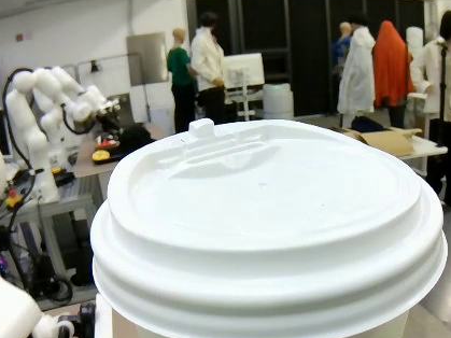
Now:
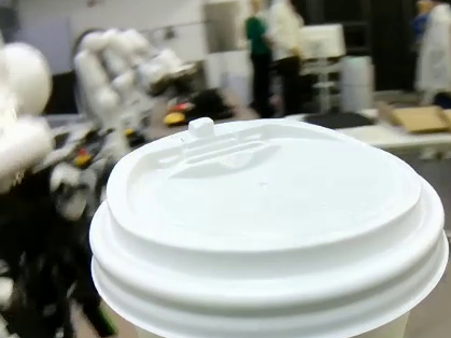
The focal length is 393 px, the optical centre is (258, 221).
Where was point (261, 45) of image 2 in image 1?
[185, 76]
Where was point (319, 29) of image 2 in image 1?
[240, 58]
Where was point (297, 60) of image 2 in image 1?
[222, 90]
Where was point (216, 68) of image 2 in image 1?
[140, 102]
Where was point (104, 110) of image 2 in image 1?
[33, 149]
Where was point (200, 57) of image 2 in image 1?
[124, 91]
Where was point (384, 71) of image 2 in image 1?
[305, 97]
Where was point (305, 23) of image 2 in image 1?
[226, 52]
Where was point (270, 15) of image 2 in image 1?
[194, 46]
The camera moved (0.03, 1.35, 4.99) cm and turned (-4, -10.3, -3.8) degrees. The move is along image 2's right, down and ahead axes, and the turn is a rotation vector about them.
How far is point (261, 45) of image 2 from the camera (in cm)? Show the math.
Same point in image 1: (185, 76)
Lens distortion: too large to triangulate
Estimated depth ≈ 440.7 cm
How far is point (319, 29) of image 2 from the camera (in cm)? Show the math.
Same point in image 1: (240, 58)
Lens distortion: too large to triangulate
Estimated depth ≈ 454.7 cm
